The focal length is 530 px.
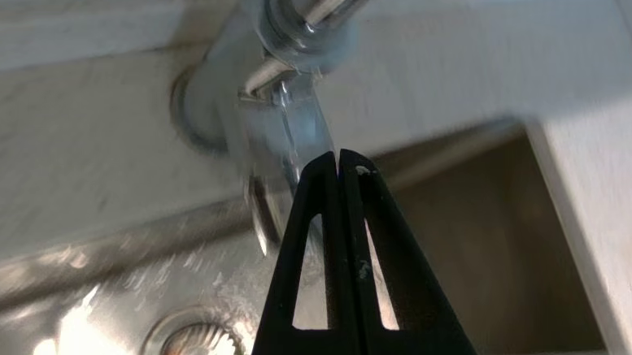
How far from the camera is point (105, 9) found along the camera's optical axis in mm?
270

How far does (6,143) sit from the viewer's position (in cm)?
27.3

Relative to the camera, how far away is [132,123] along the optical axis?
0.301 meters

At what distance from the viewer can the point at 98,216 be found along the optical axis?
282mm

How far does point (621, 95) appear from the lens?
0.484m

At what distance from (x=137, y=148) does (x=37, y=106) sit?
0.057 meters

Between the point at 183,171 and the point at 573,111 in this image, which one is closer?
the point at 183,171

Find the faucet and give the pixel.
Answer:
(295,43)

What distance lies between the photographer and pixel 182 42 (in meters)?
0.318

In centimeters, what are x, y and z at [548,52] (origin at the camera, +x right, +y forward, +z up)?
(20.2, 46.9, 10.9)

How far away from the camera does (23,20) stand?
26.2 centimetres

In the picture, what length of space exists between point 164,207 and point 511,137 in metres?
0.289

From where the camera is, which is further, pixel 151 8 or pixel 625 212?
pixel 625 212

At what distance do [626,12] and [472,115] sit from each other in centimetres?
19.4

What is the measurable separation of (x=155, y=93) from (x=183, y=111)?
21 mm

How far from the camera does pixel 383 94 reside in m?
0.387

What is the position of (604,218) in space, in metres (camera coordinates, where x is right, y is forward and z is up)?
(0.241, 0.448, -0.035)
